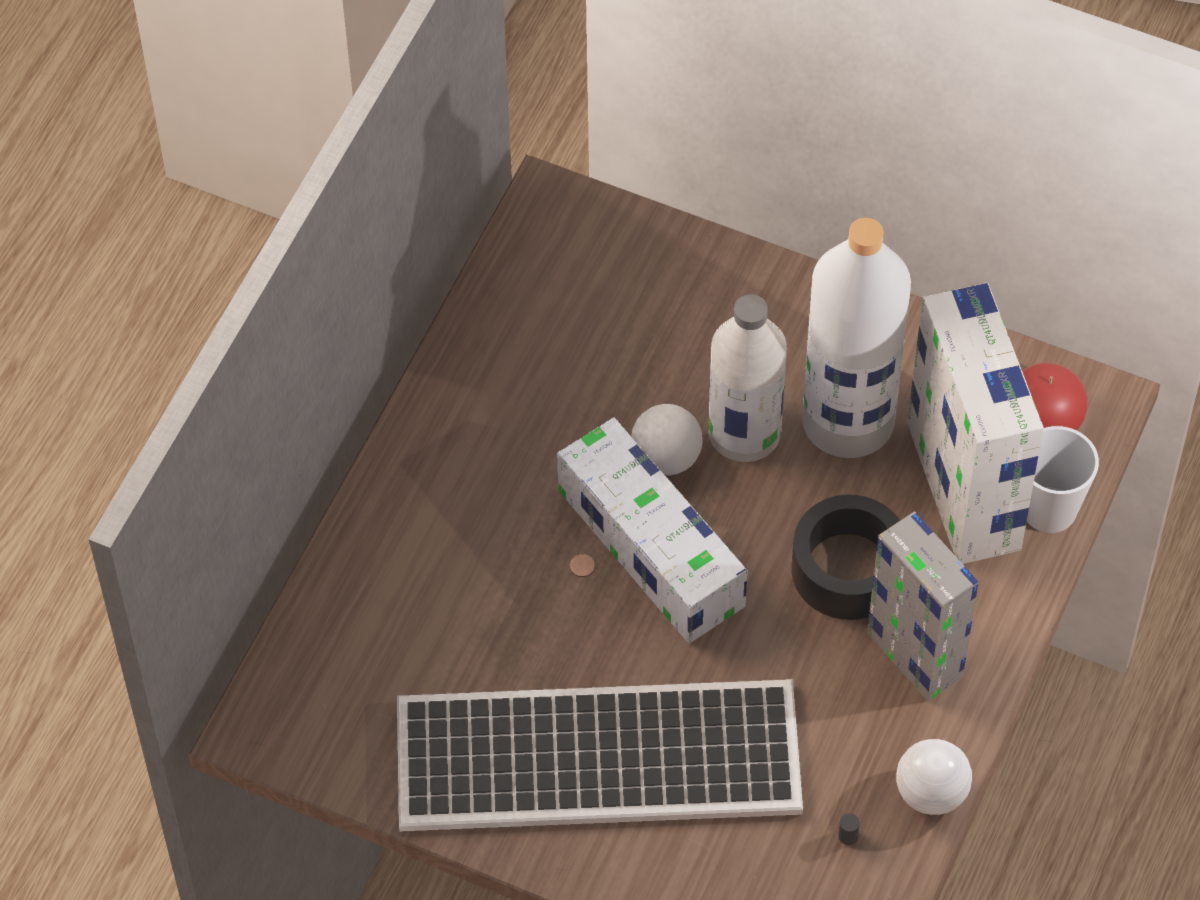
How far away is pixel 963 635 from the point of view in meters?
3.260

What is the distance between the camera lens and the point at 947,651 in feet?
10.708

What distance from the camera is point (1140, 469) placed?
3958 mm

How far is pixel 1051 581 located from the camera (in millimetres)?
3391

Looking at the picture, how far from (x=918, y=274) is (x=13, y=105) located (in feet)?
4.797

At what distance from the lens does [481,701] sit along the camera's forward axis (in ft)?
10.867

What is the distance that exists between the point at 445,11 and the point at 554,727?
2.137ft

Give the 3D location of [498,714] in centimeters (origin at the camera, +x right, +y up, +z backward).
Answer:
(-9.1, -23.8, -330.6)

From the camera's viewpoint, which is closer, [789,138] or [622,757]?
[622,757]

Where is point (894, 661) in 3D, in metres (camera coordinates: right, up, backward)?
(0.268, -0.192, -3.345)

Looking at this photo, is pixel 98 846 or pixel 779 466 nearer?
pixel 779 466

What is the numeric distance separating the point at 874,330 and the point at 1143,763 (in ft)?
3.822

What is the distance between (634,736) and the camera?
329.3 cm

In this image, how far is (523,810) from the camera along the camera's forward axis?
128.31 inches

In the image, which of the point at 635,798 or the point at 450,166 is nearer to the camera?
the point at 635,798

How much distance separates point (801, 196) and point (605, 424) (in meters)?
0.516

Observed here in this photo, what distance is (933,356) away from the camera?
3.305 metres
